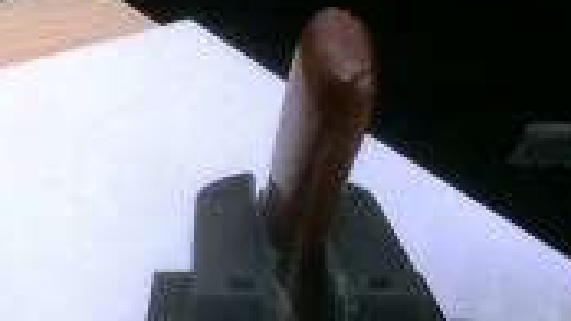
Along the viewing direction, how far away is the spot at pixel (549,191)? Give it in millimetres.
1260
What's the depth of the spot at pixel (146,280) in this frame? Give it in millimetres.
359
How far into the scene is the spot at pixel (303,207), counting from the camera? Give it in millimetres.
86
